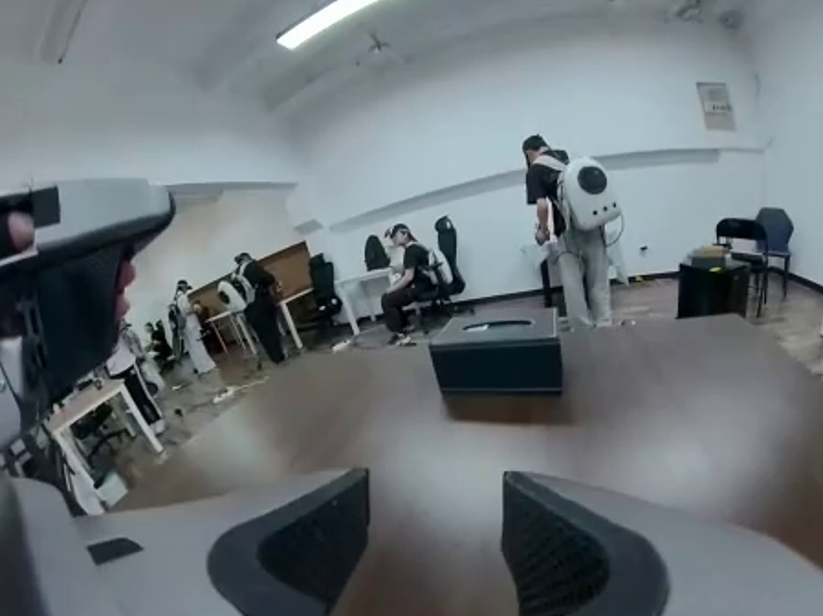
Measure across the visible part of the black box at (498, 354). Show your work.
Actual size ≈ 20.4 cm
Opposite edges: (431, 358), (561, 352)
Size in pixels = sqrt((561 - 431)^2 + (358 - 352)^2) = 130 px
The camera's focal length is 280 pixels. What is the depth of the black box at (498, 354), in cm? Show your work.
Depth = focal length * actual size / size in pixels = 280 * 20.4 / 130 = 43.9 cm
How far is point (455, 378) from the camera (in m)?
0.468
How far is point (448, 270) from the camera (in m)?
3.166
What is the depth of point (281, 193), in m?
3.751
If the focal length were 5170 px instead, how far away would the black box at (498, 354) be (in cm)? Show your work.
Depth = focal length * actual size / size in pixels = 5170 * 20.4 / 130 = 811.3 cm
